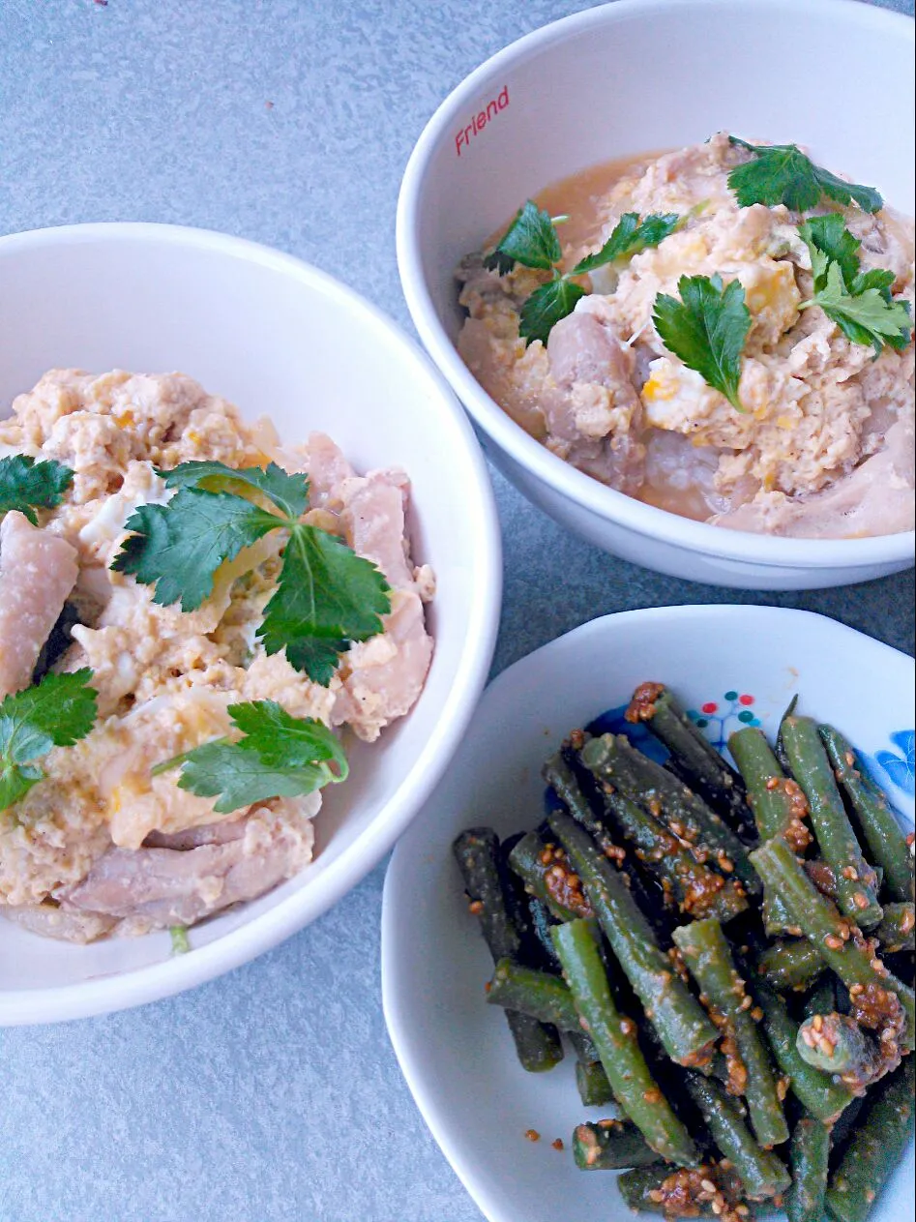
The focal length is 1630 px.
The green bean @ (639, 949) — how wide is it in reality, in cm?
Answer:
Something like 0.8cm.
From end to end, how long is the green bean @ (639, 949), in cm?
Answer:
close to 5.3cm
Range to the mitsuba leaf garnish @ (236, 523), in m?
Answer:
0.280m from the camera.
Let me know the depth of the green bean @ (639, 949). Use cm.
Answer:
It's 30.2cm away.
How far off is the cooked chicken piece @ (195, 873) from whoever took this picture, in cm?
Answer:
27.8cm or so.
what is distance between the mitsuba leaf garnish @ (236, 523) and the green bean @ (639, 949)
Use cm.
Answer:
Straight line: 10.8cm.
